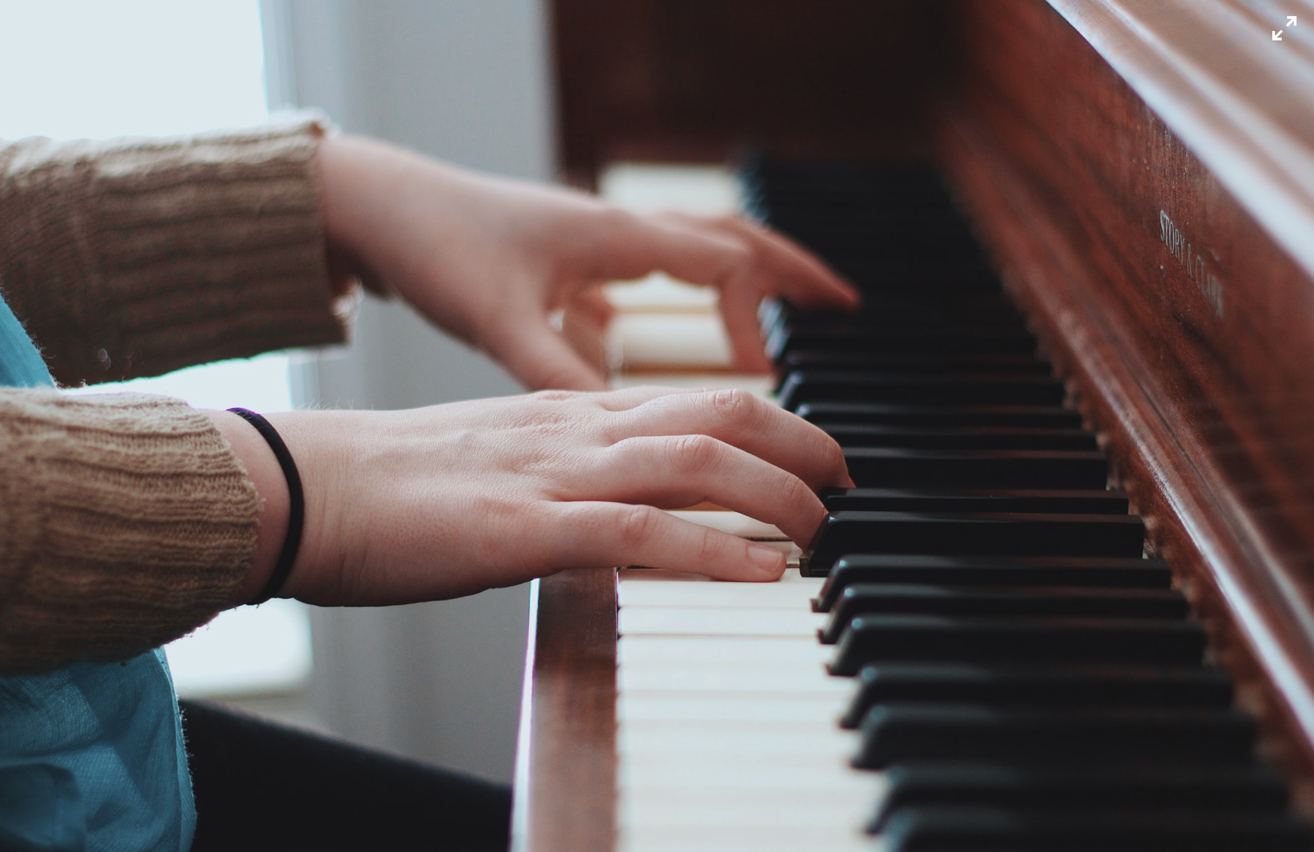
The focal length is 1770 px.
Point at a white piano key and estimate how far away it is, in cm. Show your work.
Location: (741, 772)
Opposite edges: (618, 772), (883, 777)
Size in the image = √((883 − 618)² + (777 − 772)²) = 265 px
True size ≈ 5.9 cm
Distance = focal length × true size / size in the image = 1770 × 5.9 / 265 = 39.4 cm
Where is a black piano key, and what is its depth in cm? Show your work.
Location: (1080, 787)
Opposite edges: (887, 787), (1286, 791)
Size in the image = √((1286 − 887)² + (791 − 787)²) = 399 px
True size ≈ 8.5 cm
Distance = focal length × true size / size in the image = 1770 × 8.5 / 399 = 37.7 cm
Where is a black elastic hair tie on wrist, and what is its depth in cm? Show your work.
Location: (292, 503)
Opposite edges: (267, 420), (281, 588)
Size in the image = √((281 − 267)² + (588 − 420)²) = 169 px
True size ≈ 4.5 cm
Distance = focal length × true size / size in the image = 1770 × 4.5 / 169 = 47.1 cm
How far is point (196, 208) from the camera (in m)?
0.631
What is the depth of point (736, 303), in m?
0.653
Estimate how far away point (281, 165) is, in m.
0.643
